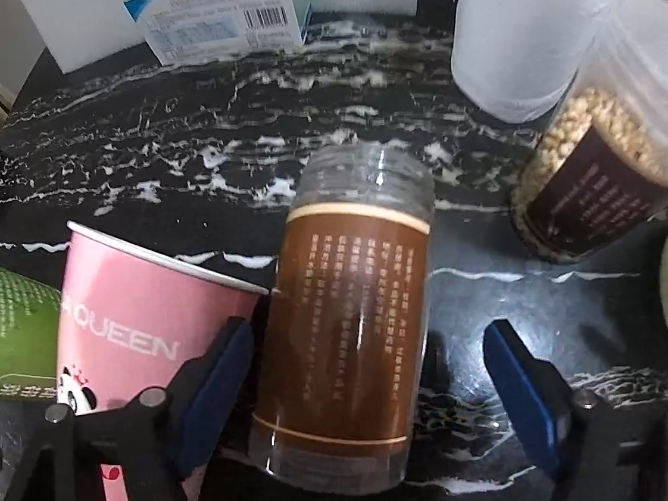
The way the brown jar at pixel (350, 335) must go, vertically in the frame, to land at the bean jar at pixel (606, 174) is up.
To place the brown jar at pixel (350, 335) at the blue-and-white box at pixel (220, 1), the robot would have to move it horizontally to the left in the image.
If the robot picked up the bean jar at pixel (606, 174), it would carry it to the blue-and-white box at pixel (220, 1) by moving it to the left in the frame.
